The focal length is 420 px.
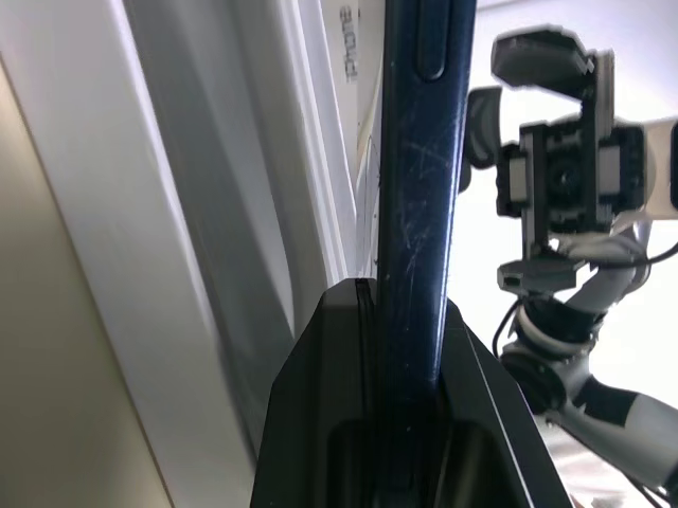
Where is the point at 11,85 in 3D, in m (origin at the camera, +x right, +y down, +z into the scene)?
(-0.056, -0.030, 0.070)

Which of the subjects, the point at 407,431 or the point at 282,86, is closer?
the point at 407,431

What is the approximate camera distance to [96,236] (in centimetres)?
7.8

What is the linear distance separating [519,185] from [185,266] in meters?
0.18

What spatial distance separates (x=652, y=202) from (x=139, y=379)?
0.712 feet

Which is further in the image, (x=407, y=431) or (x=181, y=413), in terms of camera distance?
(x=181, y=413)

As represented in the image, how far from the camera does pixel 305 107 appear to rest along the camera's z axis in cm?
9.9

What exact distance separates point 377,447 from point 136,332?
0.169ft

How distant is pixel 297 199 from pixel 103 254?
45 millimetres

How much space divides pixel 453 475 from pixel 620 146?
173mm

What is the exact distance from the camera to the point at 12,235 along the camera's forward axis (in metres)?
0.07

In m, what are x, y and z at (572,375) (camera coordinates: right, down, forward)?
(0.203, 0.103, 0.359)

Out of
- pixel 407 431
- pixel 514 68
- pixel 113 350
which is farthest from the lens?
pixel 514 68

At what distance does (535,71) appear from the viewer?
0.19 meters

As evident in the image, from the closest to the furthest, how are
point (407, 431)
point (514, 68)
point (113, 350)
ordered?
point (407, 431) < point (113, 350) < point (514, 68)

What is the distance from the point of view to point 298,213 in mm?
106

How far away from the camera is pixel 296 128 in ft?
0.33

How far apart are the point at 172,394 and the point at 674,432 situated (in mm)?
410

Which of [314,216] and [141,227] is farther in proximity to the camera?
[314,216]

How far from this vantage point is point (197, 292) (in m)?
0.08

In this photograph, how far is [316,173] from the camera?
10.5cm

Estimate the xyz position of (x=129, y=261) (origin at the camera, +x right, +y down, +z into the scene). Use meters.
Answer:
(-0.040, 0.001, 0.078)

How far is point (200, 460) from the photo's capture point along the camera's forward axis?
0.09 m
